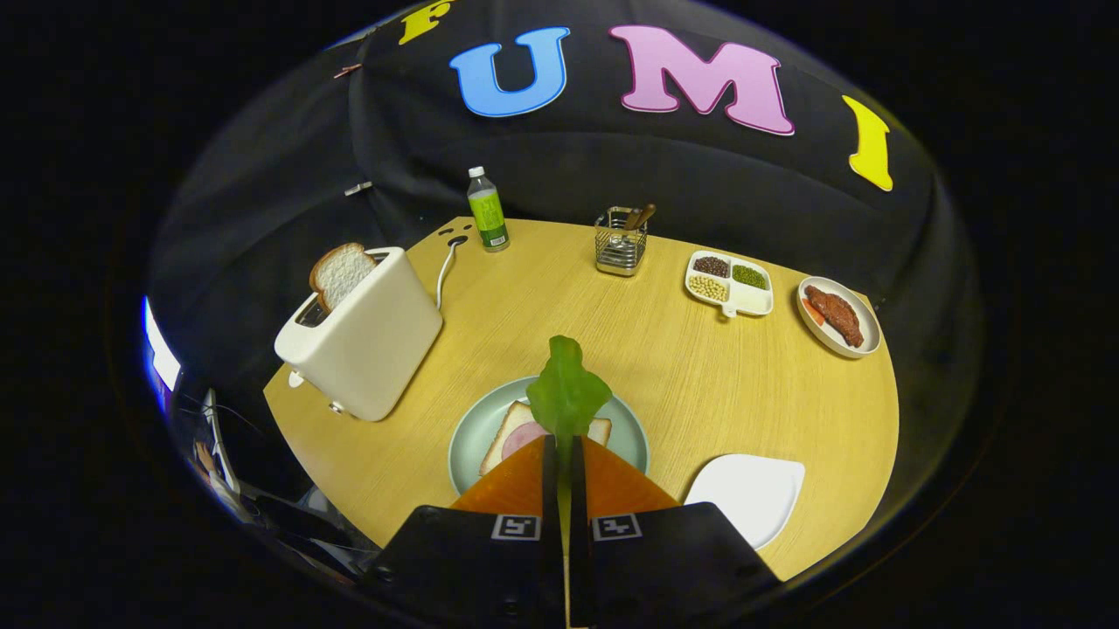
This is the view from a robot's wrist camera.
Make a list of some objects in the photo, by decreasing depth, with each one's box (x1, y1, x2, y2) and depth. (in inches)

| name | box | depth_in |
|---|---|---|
| green bottle | [468, 166, 510, 252] | 19.8 |
| metal wire basket | [594, 206, 648, 276] | 18.6 |
| white divided tray | [684, 250, 775, 317] | 15.8 |
| bread slice | [479, 401, 612, 476] | 11.2 |
| green plate | [448, 376, 649, 494] | 10.9 |
| pink ham slice | [502, 421, 548, 460] | 10.5 |
| white toaster | [274, 247, 442, 421] | 10.4 |
| bread slice | [309, 243, 377, 314] | 9.8 |
| white plate | [685, 454, 805, 550] | 7.7 |

